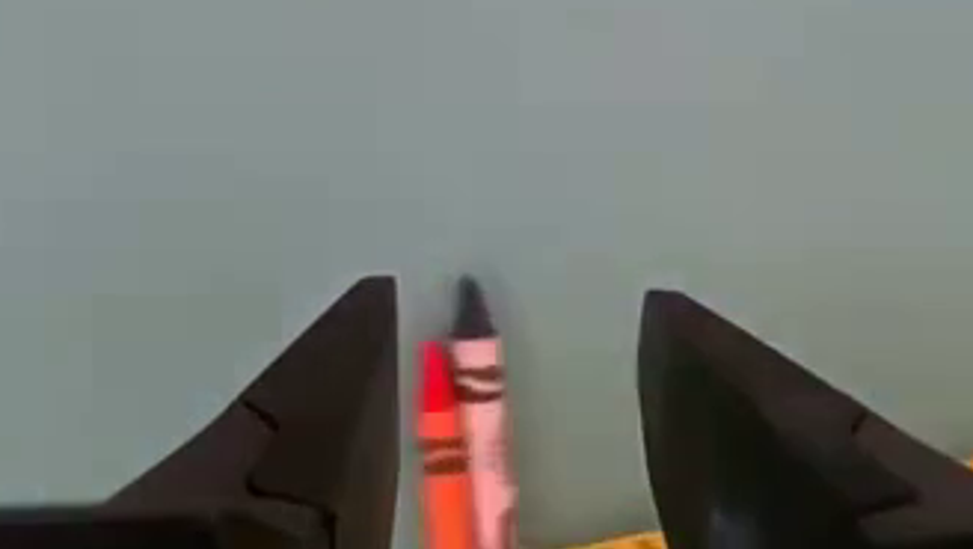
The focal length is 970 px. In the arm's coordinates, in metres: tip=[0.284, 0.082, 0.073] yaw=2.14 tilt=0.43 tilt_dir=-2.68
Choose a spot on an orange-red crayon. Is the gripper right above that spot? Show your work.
Orange-red crayon: pixel (440, 434)
Going straight down, the gripper lands at: (472, 292)
Gap right in the picture: about -0.006 m
Gap up in the picture: about -0.027 m
Picture right, in the arm's axes = (cos(yaw), sin(yaw)) = (cos(2.14), sin(2.14)) = (-0.539, 0.842)
Picture up, in the arm's axes = (-sin(yaw), cos(yaw)) = (-0.842, -0.539)
Move = gap right * picture right + gap up * picture up = -0.006 * (-0.539, 0.842) + (-0.027) * (-0.842, -0.539) = (0.026, 0.010) m
Target = tip + move = (0.284, 0.082) + (0.026, 0.010) = (0.310, 0.092) m
Length of the move = sqrt(0.026^2 + 0.010^2) = 0.028 m
Lined up (within 0.02 m)? 0.028 >= 0.02, so no
